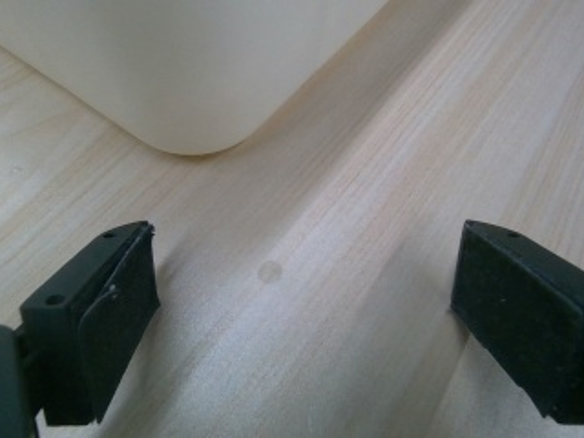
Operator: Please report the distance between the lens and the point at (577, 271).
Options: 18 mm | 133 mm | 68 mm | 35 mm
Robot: 68 mm
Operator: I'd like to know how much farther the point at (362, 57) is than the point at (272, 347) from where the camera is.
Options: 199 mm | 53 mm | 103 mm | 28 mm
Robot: 53 mm
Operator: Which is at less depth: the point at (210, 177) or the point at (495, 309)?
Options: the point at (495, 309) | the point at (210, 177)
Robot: the point at (495, 309)
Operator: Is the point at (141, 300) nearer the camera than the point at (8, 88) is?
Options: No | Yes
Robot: Yes
